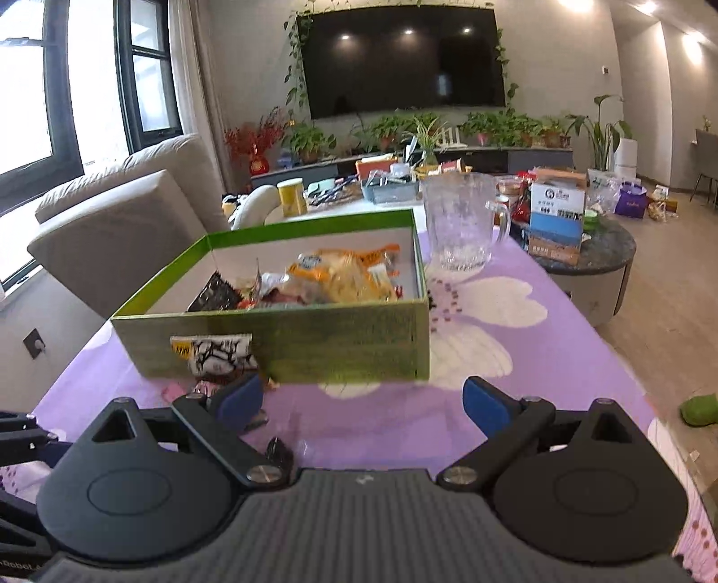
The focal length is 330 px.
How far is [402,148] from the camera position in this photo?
2.33 m

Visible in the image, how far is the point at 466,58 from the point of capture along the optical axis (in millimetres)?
2011

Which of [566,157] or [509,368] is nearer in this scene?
[509,368]

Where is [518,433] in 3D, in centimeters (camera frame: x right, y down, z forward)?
(3.8, 3.3, 7.0)

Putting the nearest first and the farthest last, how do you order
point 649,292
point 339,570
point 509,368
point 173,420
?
point 339,570
point 173,420
point 509,368
point 649,292

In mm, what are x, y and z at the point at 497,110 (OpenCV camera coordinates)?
(1093, -1523, 2237)

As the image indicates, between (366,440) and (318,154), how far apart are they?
2.50m

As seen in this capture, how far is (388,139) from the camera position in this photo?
7.558ft

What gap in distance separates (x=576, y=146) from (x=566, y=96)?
469 mm

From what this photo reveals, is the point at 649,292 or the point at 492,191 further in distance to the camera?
the point at 649,292

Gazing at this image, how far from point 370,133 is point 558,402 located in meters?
2.52

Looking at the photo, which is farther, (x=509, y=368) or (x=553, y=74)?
(x=553, y=74)

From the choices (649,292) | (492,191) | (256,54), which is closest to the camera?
(492,191)

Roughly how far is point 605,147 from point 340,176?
2.36 m

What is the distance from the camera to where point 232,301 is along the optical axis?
297 mm

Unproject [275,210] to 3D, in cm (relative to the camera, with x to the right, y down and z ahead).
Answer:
(-32.2, -32.7, 117.5)

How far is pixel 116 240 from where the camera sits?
1.996 feet

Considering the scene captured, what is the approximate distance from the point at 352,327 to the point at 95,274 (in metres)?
0.87

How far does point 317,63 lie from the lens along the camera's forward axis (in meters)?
2.05

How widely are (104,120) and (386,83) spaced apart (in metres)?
1.97

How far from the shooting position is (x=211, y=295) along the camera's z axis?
290 mm

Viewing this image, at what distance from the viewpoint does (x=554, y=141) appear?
221.1 centimetres

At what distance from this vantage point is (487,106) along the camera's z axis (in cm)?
222.0
